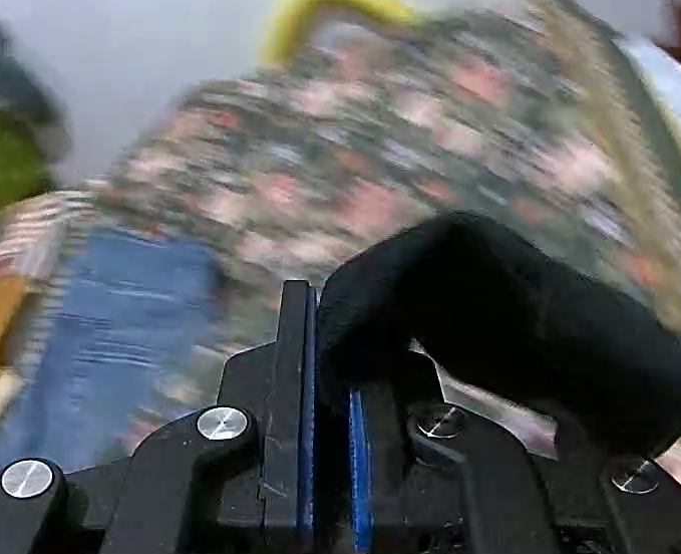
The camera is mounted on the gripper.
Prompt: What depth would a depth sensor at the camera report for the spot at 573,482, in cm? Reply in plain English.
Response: 7.4 cm from the camera.

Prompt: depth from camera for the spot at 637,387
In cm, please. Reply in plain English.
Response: About 9.8 cm from the camera.

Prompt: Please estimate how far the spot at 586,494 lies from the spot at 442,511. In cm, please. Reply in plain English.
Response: Somewhere around 1.9 cm.

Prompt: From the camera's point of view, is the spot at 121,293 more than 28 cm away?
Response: Yes

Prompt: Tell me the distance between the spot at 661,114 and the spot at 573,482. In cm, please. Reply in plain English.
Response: It's about 50.1 cm.

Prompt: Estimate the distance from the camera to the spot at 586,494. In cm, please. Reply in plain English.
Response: About 7.2 cm from the camera.

